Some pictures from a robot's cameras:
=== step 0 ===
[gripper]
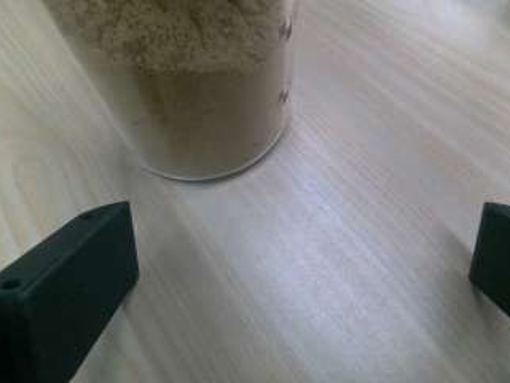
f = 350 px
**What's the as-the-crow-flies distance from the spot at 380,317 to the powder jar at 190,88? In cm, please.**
9.3 cm

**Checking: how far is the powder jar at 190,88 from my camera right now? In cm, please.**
9.7 cm

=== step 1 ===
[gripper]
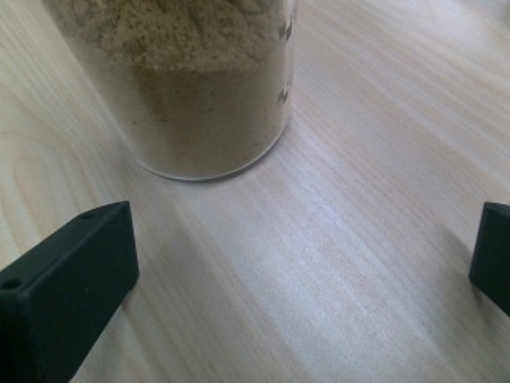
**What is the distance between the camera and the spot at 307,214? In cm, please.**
13.0 cm

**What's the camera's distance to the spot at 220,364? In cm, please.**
10.6 cm

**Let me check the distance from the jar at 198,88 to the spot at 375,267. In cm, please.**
8.4 cm

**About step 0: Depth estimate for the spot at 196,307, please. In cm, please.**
11.5 cm

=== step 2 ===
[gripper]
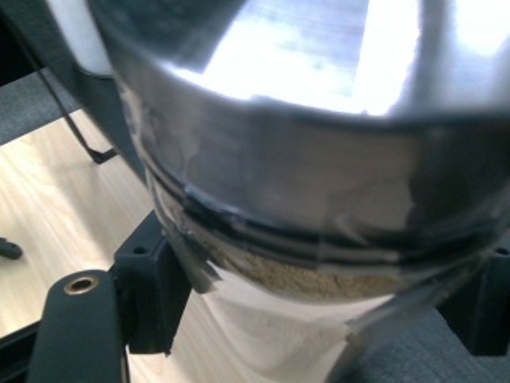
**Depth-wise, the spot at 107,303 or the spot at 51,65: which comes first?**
The spot at 107,303

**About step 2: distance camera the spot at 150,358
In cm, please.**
32.2 cm

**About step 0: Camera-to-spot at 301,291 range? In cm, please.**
11.7 cm

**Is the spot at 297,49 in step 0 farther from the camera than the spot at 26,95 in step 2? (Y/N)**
N

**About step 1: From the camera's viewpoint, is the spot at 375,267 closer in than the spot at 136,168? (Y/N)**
Y

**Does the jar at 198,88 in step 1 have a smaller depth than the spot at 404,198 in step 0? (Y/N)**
Y

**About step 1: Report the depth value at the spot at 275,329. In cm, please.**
11.1 cm

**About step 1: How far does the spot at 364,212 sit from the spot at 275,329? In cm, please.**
5.4 cm

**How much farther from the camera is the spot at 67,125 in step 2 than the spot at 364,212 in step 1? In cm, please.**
35.4 cm

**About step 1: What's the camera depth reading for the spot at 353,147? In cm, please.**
14.4 cm

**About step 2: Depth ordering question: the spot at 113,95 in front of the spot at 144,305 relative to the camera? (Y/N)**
N

